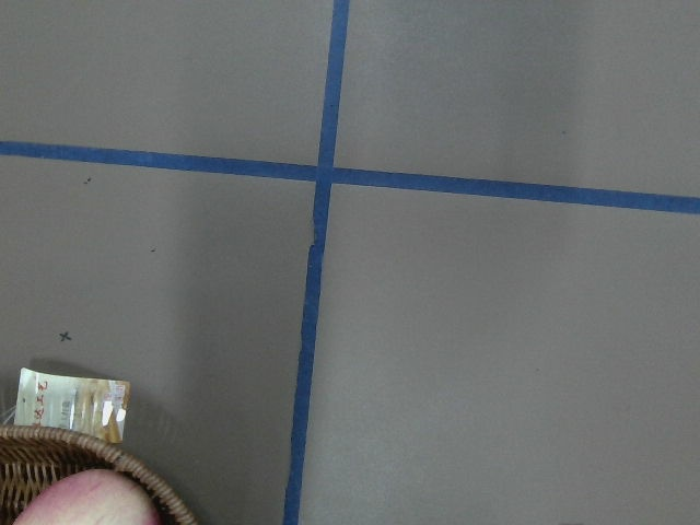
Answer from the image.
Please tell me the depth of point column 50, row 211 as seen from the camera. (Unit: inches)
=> I'd say 13.5 in.
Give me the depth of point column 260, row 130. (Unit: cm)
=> I'd say 33.0 cm.
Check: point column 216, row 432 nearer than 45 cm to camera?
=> Yep
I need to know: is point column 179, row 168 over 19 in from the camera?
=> Nope
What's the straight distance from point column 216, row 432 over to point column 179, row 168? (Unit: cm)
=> Around 17.6 cm, point to point.
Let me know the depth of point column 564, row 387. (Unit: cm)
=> The depth is 31.9 cm.
